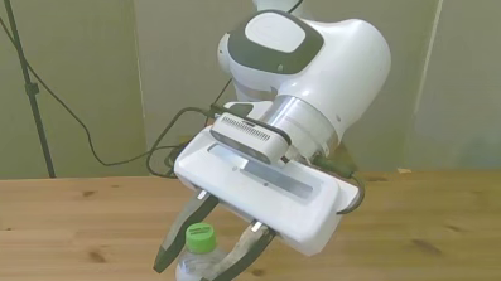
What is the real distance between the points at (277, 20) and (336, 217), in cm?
22.8
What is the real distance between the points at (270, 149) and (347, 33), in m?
0.155
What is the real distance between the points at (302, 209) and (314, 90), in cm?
13.3
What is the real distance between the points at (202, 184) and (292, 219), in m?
0.117
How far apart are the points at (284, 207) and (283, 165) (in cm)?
5.0
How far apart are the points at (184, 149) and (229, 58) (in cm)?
11.4
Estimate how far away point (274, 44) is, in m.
0.523
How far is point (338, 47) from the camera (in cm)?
52.0
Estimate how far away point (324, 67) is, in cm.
51.3
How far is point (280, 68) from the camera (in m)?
0.521
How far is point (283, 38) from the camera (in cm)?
52.3
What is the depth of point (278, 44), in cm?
52.1
